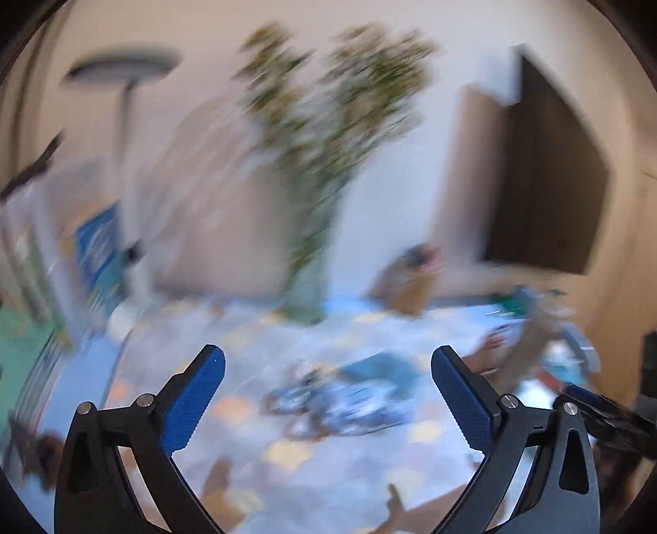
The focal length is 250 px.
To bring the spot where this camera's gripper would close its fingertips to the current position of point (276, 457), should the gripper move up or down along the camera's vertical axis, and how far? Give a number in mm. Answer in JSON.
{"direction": "down", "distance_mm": 184}

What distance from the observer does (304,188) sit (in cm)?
36.1

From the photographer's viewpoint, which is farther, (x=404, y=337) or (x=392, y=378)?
(x=404, y=337)

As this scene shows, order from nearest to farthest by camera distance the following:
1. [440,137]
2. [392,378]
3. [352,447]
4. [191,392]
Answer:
[191,392] < [352,447] < [392,378] < [440,137]

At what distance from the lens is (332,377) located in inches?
14.34

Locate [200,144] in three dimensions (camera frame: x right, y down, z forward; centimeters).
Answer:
(-21.1, -21.6, 34.5)

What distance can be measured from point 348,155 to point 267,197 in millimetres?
160

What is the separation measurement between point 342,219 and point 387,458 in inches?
15.92

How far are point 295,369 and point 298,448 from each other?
0.132m

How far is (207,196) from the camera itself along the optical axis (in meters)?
0.394

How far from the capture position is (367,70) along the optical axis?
28.8cm

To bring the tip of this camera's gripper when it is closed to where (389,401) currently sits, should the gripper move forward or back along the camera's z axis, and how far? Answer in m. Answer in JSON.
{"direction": "forward", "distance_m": 0.158}

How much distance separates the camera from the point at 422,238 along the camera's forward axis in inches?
20.91

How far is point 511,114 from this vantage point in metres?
0.352

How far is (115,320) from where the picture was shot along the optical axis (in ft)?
1.137

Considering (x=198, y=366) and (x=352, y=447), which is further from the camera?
(x=352, y=447)

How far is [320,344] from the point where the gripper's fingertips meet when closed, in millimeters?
304

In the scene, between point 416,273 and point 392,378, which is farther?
point 416,273

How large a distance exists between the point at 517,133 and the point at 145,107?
0.721 m

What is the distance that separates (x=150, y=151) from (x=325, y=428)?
1.690ft

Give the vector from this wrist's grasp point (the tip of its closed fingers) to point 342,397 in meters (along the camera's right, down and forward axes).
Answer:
(0.021, 0.117, 0.153)

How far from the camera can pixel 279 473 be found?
219 mm

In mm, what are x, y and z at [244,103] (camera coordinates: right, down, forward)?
(-131, -276, 325)

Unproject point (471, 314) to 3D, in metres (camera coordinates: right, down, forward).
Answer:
(0.380, 0.105, 0.575)

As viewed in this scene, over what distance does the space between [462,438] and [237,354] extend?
1.222ft

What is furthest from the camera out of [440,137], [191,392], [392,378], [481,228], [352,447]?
[481,228]

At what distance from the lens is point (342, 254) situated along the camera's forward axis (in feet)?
1.665
